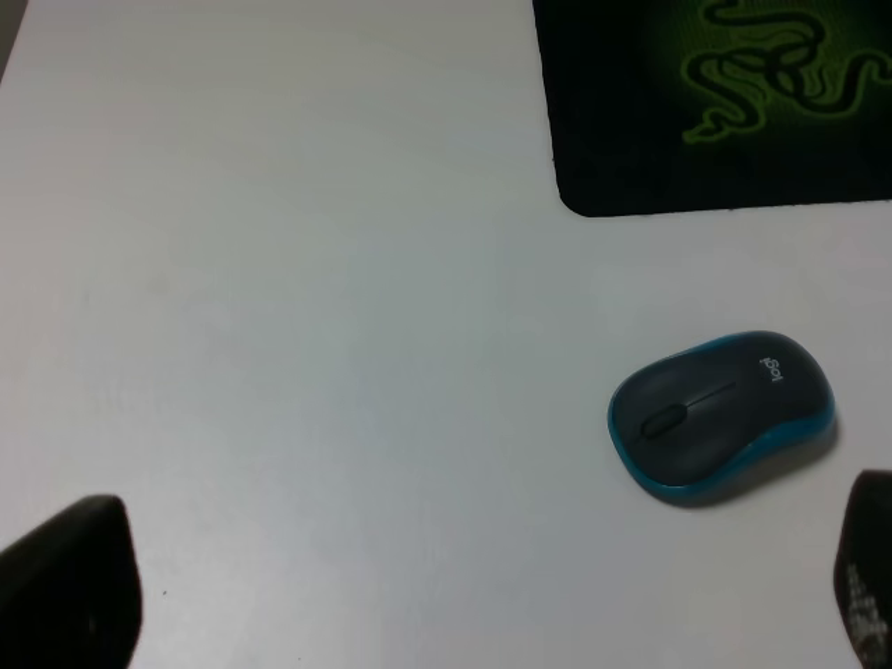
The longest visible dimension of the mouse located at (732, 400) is 9.1 centimeters.
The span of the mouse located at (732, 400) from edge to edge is 5.5 centimeters.
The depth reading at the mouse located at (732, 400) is 34.7 centimeters.
